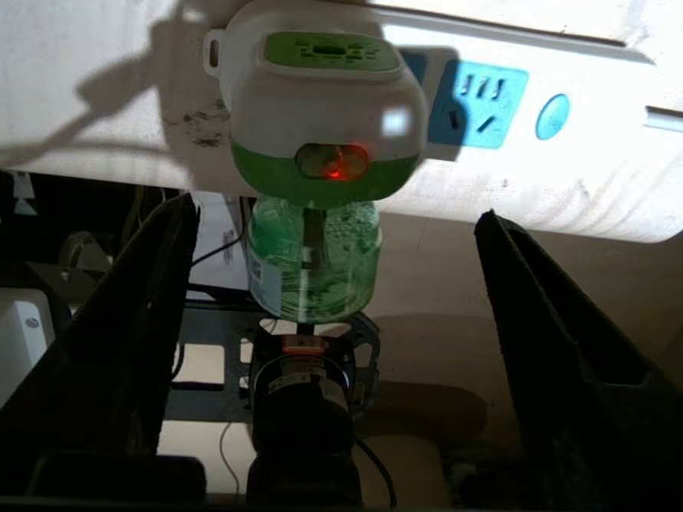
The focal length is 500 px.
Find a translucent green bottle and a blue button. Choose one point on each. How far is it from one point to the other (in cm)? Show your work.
Translucent green bottle: at (313, 258), depth ≈ 15.8 cm
Blue button: at (552, 118), depth ≈ 21.1 cm
Difference in the image plane ≈ 11.9 cm
Depth difference = 21.1 - 15.8 = 5.3 cm
Distance = √(difference in the image plane² + depth difference²) = √(11.9² + 5.3²) = 13.0 cm
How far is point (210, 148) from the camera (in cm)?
25.4
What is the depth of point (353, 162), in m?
0.134
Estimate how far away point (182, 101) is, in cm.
23.9
